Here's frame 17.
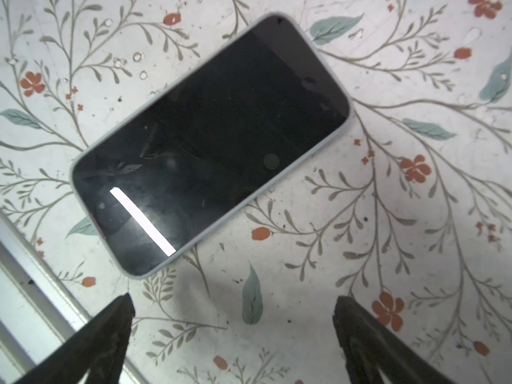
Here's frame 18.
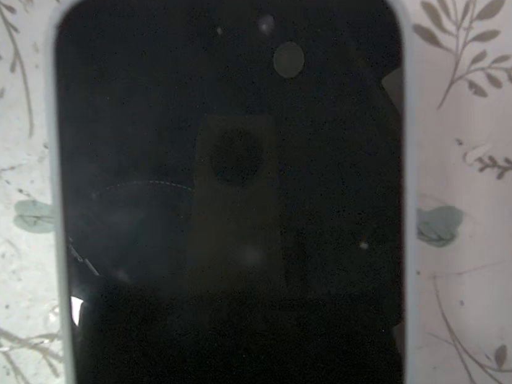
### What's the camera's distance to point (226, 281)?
about 8.7 cm

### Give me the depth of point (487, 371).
about 13.7 cm

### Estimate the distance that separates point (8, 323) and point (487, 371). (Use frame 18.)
about 15.5 cm

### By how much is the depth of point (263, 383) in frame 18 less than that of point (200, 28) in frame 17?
3.8 cm

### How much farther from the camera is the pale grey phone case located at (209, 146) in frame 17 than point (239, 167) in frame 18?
3.2 cm

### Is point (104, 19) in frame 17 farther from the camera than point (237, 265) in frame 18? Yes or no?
yes

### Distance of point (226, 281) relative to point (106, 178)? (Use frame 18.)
about 3.2 cm

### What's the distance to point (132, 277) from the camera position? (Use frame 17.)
about 11.6 cm

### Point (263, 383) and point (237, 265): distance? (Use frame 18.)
about 2.4 cm

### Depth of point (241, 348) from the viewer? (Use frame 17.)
about 12.0 cm

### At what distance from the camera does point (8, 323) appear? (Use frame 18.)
about 13.1 cm

